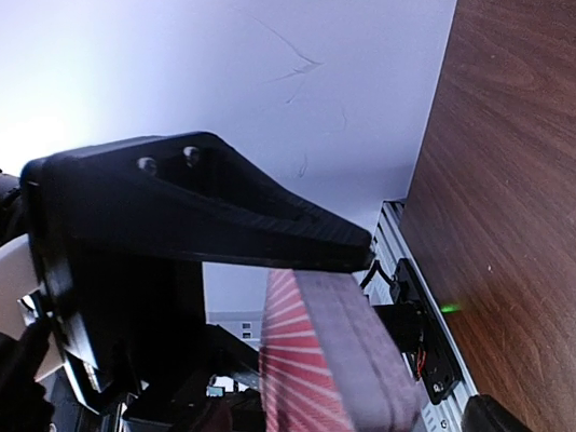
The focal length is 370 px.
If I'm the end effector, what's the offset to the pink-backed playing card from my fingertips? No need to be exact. Left by 0 cm, then up by 4 cm, then back by 3 cm
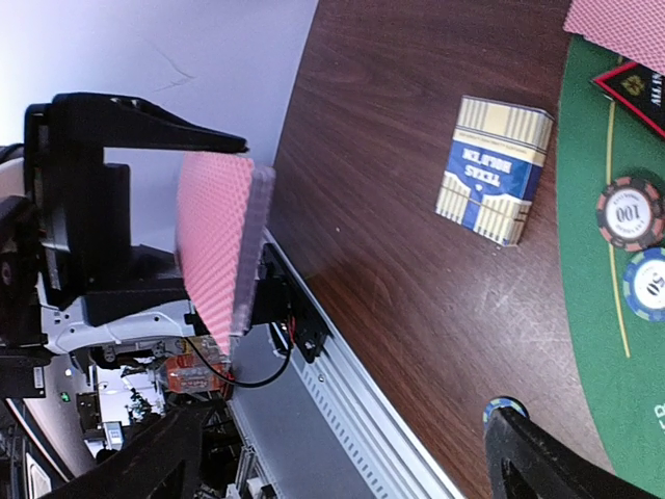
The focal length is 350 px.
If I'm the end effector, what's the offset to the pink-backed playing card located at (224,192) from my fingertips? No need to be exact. Left by 4 cm, then up by 6 cm, then forward by 5 cm
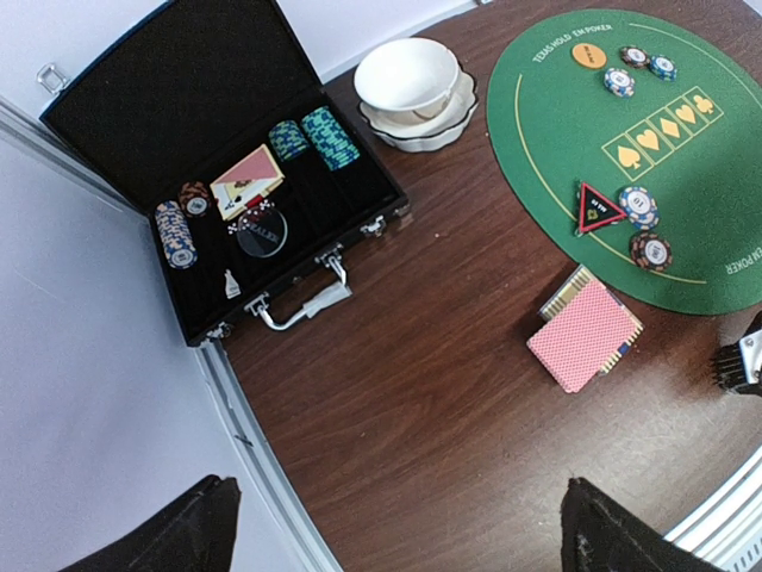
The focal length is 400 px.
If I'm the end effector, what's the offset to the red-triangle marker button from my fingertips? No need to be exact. Right by 22 cm, then up by 1 cm, then forward by 32 cm
